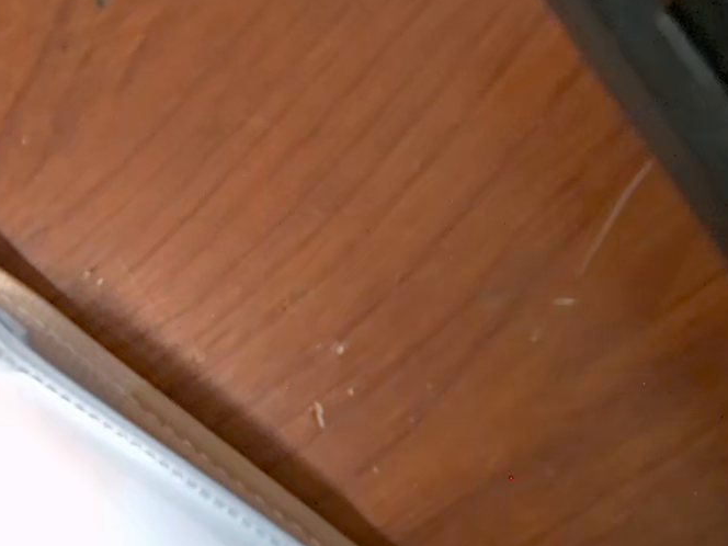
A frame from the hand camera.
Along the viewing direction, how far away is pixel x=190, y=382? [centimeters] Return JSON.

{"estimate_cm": 10.2}

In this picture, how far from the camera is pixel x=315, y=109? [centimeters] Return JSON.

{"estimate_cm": 10.1}

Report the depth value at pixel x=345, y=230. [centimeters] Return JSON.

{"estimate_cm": 10.1}

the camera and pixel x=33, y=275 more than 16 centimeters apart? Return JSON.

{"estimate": false}

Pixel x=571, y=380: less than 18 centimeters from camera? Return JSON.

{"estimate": true}

